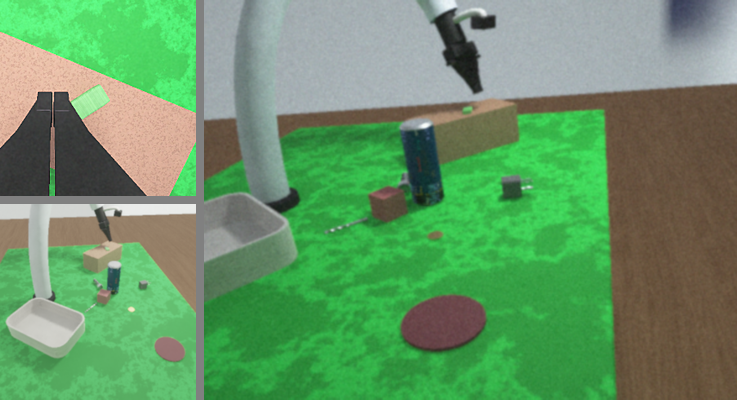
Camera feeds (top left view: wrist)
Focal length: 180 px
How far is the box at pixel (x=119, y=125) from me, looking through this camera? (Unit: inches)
approximately 6.9 in
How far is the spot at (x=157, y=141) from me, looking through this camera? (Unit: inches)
approximately 7.4 in
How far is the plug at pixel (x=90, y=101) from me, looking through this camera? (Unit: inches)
approximately 6.0 in
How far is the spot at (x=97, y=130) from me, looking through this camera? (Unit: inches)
approximately 6.7 in
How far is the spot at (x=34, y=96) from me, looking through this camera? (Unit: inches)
approximately 5.8 in
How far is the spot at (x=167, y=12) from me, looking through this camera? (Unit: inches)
approximately 10.0 in
